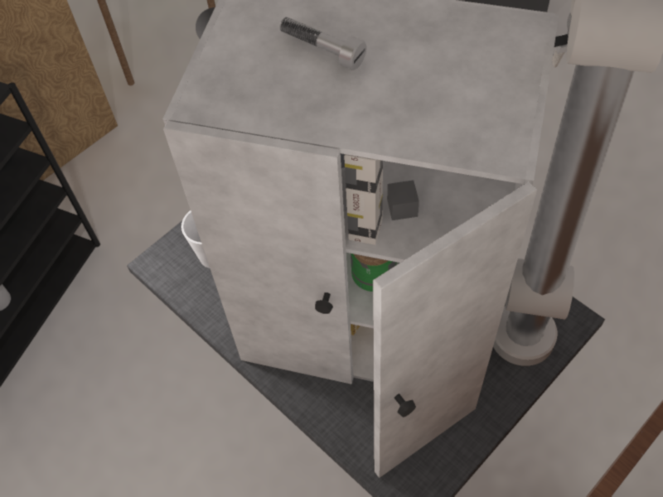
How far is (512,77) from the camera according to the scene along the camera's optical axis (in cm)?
98.8

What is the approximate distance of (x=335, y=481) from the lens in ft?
7.64

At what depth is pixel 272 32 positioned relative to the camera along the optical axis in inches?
41.28

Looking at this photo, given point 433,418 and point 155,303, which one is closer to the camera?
point 433,418

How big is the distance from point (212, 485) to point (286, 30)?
5.434 ft

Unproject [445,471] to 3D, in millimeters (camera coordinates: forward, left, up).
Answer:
(1402, -197, -386)

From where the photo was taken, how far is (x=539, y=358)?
147.7cm

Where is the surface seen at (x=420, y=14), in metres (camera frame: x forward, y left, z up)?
(1.054, -0.116, 0.304)

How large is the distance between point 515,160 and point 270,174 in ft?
0.96

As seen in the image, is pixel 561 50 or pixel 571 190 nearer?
pixel 571 190

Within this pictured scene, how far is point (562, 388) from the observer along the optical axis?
244.8cm

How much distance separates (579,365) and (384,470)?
1290mm

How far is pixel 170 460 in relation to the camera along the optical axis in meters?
2.39

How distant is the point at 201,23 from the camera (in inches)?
58.27

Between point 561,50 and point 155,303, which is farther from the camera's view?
point 155,303

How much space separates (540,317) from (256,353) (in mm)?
509

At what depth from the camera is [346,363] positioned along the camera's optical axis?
1.42 meters

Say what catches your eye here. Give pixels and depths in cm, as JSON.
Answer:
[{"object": "block", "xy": [403, 200], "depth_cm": 112.0}, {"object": "box", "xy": [364, 197], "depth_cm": 103.7}, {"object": "bolt", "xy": [327, 42], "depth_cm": 99.7}]
